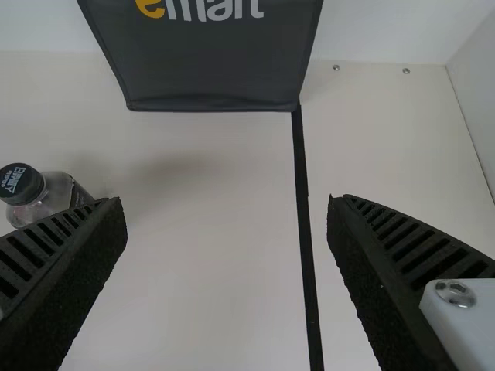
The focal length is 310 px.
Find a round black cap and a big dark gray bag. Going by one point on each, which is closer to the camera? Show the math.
Round black cap: pixel (21, 183), depth ≈ 28.5 cm
Big dark gray bag: pixel (198, 56), depth ≈ 41.8 cm
Compare the depths: 28.5 < 41.8
Closer to the camera: round black cap
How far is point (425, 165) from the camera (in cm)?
50.8
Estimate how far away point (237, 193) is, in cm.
46.8
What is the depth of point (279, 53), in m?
0.42
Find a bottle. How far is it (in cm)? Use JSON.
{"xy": [33, 195], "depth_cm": 29.3}
